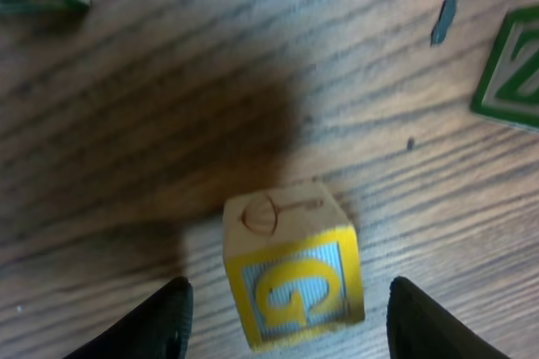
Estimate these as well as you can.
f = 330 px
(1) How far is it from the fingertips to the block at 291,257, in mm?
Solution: The gap is 30 millimeters.
